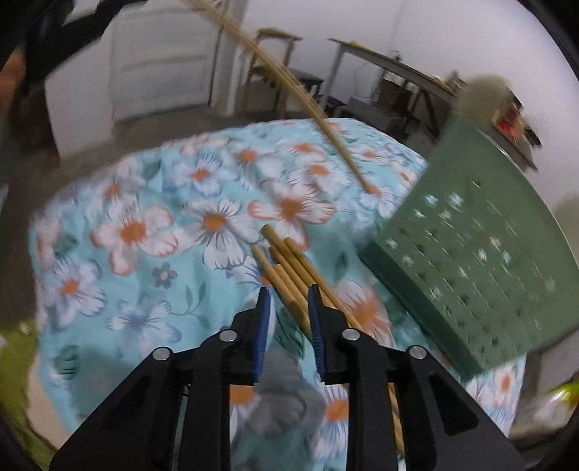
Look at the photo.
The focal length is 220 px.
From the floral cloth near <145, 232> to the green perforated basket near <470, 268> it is 243mm.
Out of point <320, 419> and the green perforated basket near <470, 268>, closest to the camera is point <320, 419>.
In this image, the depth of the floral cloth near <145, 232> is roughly 142mm.
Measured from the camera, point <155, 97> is 1171mm away.
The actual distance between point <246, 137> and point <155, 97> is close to 1579mm.
